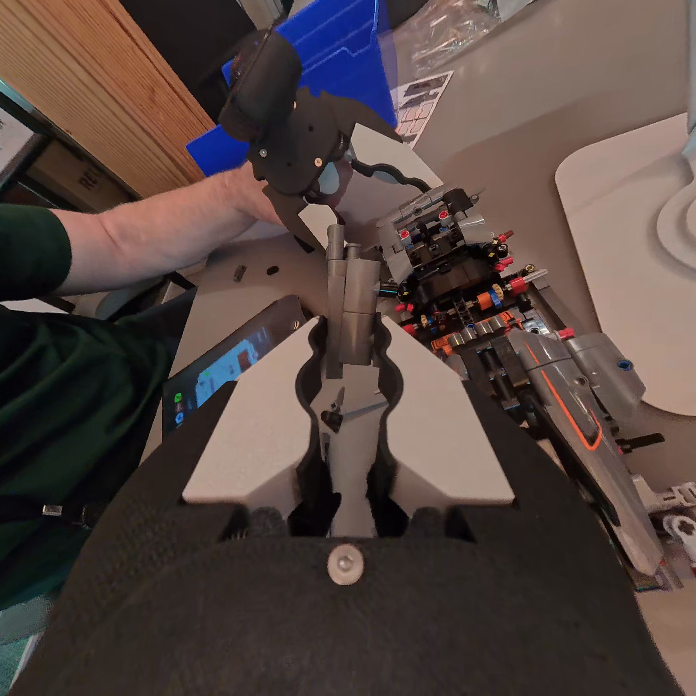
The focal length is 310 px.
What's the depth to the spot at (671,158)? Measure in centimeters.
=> About 22.4 centimeters.
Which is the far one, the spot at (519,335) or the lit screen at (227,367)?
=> The lit screen at (227,367).
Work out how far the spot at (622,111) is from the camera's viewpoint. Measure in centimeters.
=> About 26.2 centimeters.
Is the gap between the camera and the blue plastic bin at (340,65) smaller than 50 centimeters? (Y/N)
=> Y.
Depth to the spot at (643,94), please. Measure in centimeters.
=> About 26.0 centimeters.
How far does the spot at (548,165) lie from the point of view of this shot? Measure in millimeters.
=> About 273 millimeters.
